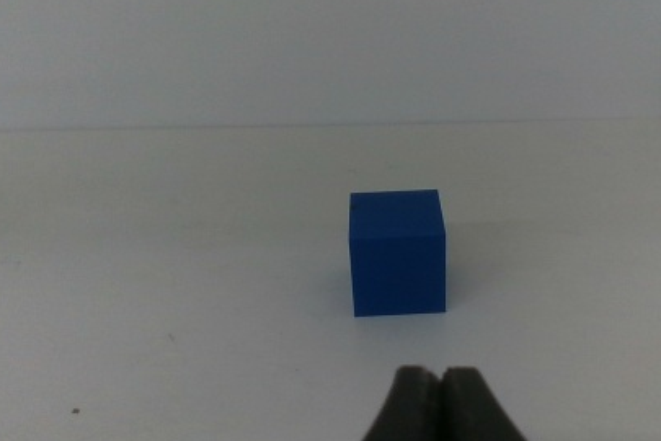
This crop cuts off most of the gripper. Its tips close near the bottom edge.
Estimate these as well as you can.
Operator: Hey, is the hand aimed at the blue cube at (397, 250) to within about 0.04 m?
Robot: No
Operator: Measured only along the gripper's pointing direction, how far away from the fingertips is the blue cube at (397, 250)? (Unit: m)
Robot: 0.25
